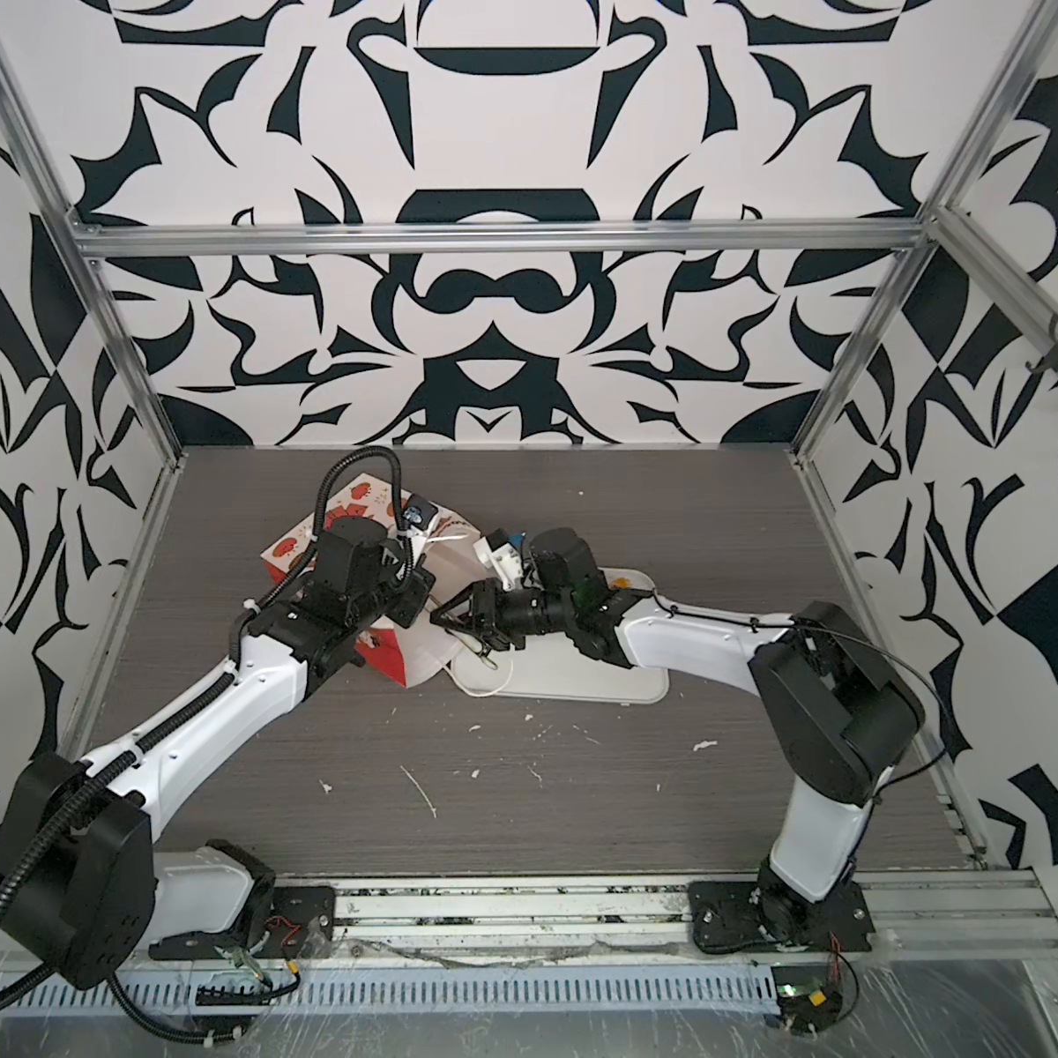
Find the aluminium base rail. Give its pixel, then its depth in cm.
(999, 919), 76.7 cm
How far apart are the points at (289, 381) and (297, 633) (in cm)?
66.9
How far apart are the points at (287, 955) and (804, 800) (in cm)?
55.6
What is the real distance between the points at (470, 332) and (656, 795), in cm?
73.8
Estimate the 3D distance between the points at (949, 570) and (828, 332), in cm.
42.4
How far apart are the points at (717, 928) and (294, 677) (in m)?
0.560
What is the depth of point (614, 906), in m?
0.761
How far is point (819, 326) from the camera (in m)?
1.086
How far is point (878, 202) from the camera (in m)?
0.937
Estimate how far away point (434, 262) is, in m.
1.005
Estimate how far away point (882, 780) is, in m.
0.525
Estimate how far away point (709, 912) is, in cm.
74.8
